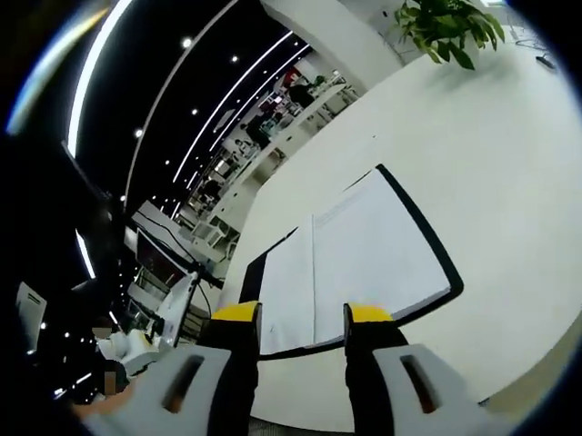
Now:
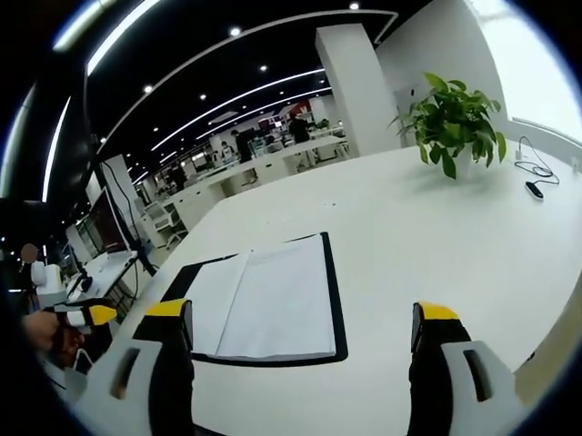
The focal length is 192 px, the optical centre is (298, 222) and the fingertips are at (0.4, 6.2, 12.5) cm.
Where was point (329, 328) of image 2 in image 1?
[434, 260]
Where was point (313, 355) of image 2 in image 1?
[426, 301]
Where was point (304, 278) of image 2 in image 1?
[381, 217]
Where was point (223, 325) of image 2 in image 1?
[312, 308]
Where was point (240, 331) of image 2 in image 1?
[334, 305]
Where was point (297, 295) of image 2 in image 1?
[382, 237]
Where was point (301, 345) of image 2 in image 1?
[409, 294]
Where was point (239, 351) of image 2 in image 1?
[340, 329]
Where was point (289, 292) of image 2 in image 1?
[372, 238]
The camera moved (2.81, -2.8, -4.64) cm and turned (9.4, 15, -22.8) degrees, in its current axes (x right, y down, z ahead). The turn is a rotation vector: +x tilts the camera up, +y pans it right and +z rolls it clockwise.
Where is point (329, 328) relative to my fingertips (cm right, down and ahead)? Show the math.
Same point in image 1: (434, 260)
Lens distortion: too large to triangulate
Depth by eye: about 23.5 cm
Right of the camera: about 4.3 cm
Down from the camera: about 14.6 cm
Offset = (right, down, depth) - fingertips = (4.3, 14.6, 23.5) - (0.4, 6.2, 12.5) = (3.9, 8.4, 11.0) cm
Between the fingers? no
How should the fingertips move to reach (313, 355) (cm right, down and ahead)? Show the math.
Same point in image 1: (426, 301)
Lens distortion: too large to triangulate
Depth by eye: about 20.8 cm
Right of the camera: about 2.0 cm
Down from the camera: about 17.4 cm
Offset = (right, down, depth) - fingertips = (2.0, 17.4, 20.8) - (0.4, 6.2, 12.5) = (1.6, 11.2, 8.3) cm
Between the fingers? no
